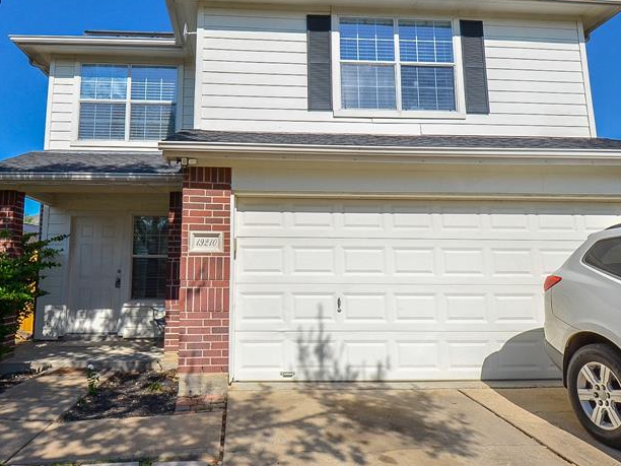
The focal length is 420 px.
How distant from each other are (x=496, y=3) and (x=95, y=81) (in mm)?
7062

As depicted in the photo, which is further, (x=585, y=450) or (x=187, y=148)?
(x=187, y=148)

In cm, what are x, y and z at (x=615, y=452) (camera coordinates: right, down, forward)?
(227, 164, 349)

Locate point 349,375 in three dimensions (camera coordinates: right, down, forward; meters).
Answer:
(0.42, 1.66, 5.10)

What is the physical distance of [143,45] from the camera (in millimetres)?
7513

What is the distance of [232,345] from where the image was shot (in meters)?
4.87

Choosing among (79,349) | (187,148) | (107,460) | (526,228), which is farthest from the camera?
(79,349)

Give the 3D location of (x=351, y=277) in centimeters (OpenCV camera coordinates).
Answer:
(46, 52, 514)

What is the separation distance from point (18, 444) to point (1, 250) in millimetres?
3738

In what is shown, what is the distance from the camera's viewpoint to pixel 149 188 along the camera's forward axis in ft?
21.7

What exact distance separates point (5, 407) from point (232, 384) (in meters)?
2.36

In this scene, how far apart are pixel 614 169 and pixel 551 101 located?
1.72 m

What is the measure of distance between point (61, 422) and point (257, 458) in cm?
204

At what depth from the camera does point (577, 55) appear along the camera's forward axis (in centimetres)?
690

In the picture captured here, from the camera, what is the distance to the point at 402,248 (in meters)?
5.28

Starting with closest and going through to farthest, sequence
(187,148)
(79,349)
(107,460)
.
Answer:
(107,460) < (187,148) < (79,349)

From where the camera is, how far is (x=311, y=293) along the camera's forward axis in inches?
198

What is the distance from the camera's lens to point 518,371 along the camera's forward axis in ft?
17.7

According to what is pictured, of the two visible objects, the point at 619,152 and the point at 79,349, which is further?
the point at 79,349

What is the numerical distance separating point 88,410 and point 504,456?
3.86 m

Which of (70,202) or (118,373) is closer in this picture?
(118,373)

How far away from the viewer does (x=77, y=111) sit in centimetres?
765

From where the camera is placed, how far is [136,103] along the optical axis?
25.7 ft
